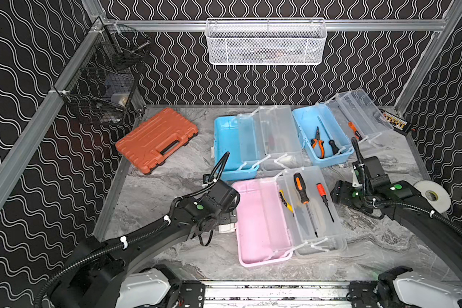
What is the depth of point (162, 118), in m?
1.114
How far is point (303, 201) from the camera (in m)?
0.807
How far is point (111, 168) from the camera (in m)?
1.035
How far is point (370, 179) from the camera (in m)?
0.658
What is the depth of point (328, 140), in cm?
109.7
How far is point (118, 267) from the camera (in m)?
0.424
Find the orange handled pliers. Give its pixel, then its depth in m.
(318, 139), 1.095 m
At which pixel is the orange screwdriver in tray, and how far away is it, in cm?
(352, 126), 103.5 cm
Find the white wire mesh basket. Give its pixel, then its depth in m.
(227, 40), 0.869 m
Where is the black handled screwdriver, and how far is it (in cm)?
(335, 149), 104.1 cm
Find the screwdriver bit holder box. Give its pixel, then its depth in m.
(399, 124), 1.137 m
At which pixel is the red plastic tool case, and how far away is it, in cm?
(148, 146), 102.8 cm
